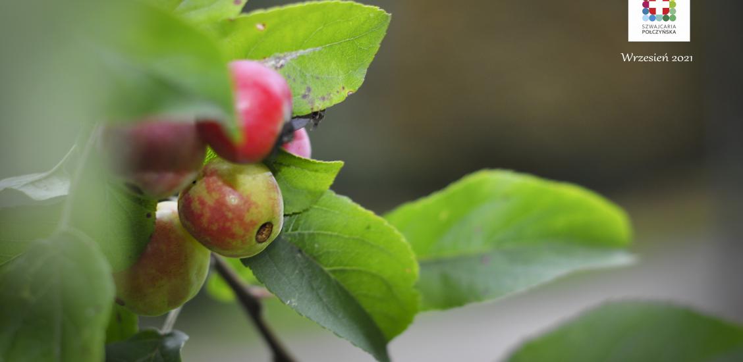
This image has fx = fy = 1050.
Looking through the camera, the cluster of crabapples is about 25.5 centimetres away.
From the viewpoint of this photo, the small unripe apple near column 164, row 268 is 27.5 centimetres away.
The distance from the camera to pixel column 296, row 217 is 29.1 centimetres.
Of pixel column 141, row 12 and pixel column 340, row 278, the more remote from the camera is pixel column 340, row 278.
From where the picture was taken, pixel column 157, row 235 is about 27.4 centimetres away.
